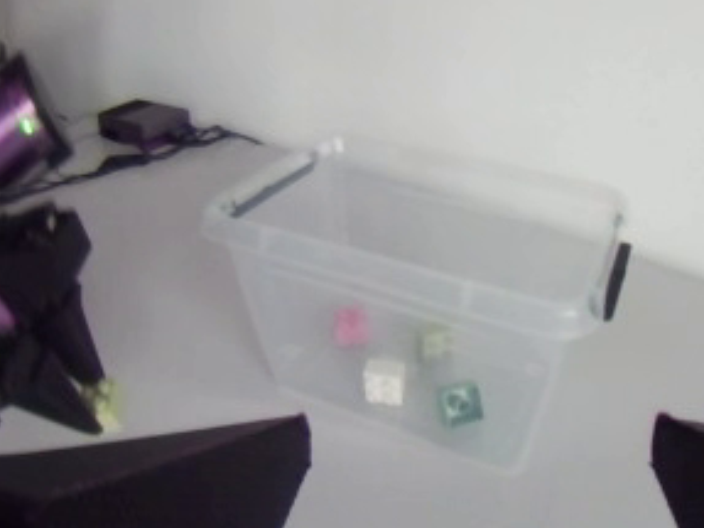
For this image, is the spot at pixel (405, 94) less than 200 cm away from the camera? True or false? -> True.
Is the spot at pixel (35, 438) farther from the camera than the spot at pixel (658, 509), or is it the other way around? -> The spot at pixel (35, 438).
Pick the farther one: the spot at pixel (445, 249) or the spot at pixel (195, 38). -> The spot at pixel (195, 38).
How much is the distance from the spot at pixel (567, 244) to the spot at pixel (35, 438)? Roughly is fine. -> 52 cm.
